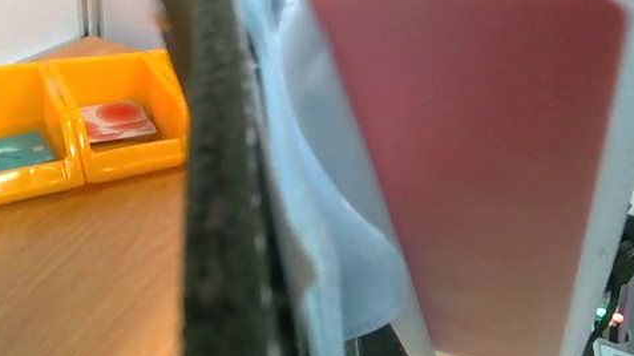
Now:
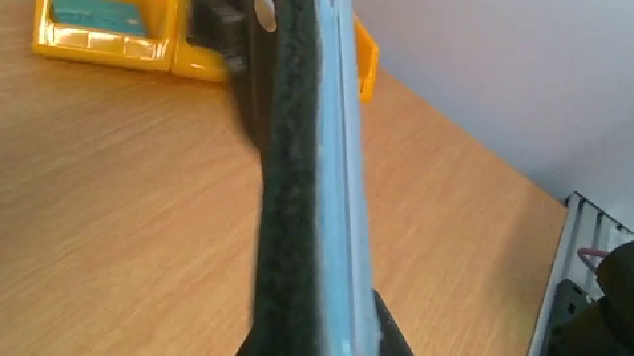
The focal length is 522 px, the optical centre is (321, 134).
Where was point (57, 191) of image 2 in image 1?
[5, 342]
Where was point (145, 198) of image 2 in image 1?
[94, 314]
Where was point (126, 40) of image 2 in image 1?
[32, 171]
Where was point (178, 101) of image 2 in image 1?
[104, 207]
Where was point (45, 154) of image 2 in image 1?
out of view
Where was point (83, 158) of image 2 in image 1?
[22, 300]
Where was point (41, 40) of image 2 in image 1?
out of view
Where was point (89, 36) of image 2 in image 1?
out of view
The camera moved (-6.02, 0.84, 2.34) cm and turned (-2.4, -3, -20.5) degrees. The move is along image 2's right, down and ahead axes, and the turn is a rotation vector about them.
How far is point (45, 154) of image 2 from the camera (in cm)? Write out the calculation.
In image 1: out of view, so can't triangulate
Depth by eye ≈ 40.3 cm
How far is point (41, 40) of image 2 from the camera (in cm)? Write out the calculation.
In image 1: out of view, so can't triangulate
Depth by eye ≈ 45.1 cm
